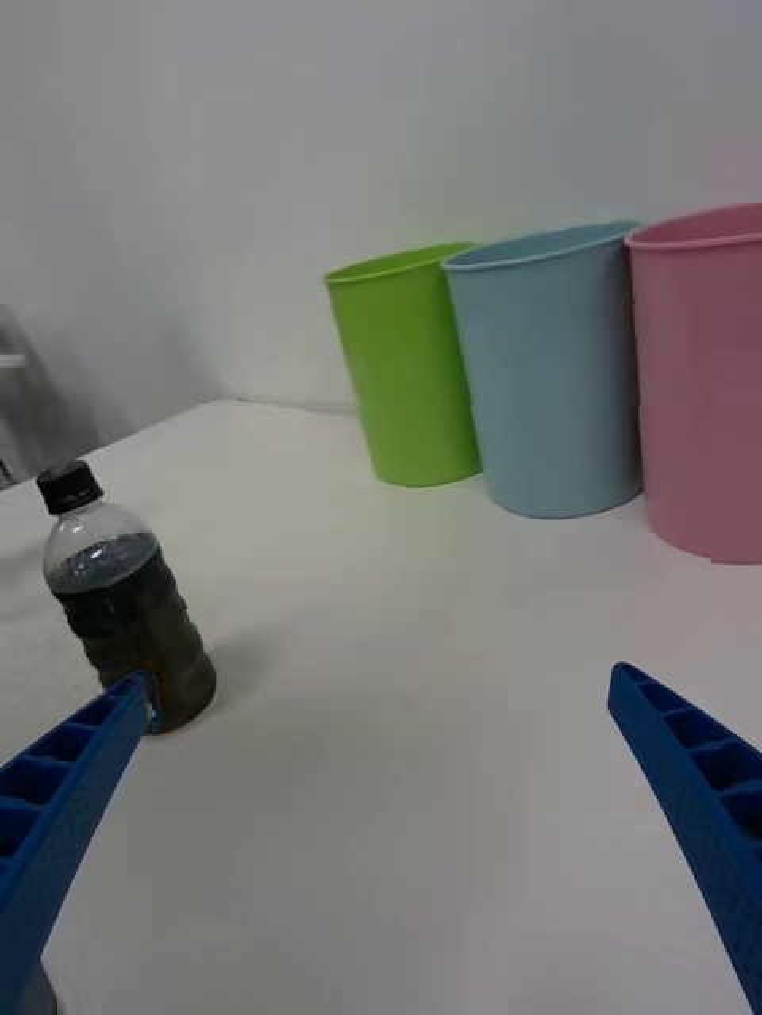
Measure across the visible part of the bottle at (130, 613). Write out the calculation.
Real size ≈ 18.4 cm
Edges: (52, 469), (188, 720)
Size in the image = √((188 − 52)² + (720 − 469)²) = 285 px
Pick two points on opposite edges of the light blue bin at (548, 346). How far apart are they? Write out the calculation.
Real size ≈ 26.1 cm
Edges: (537, 236), (590, 513)
Size in the image = √((590 − 537)² + (513 − 236)²) = 282 px
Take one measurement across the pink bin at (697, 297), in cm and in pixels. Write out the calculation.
Real size ≈ 25.1 cm
Edges: (693, 214), (693, 551)
Size in the image = 551 − 214 = 337 px
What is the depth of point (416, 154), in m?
0.65
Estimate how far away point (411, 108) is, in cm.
62.5
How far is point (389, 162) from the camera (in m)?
0.67
